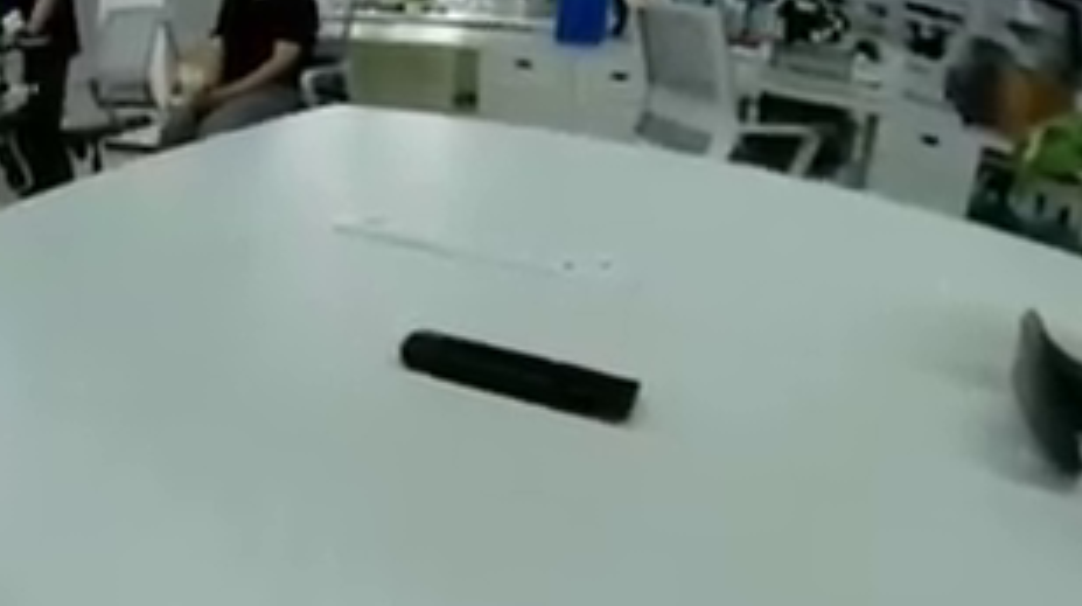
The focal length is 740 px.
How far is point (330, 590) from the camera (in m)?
0.289
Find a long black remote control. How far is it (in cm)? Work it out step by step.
Position in the image: (467, 362)
Edges: (405, 347), (633, 404)
Size in pixels = sqrt((633 - 405)^2 + (404 - 347)^2) = 235 px
Physical size ≈ 14.7 cm
Distance = focal length * physical size / size in pixels = 740 * 14.7 / 235 = 46.3 cm
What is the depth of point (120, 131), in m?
2.383
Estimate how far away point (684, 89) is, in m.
2.022
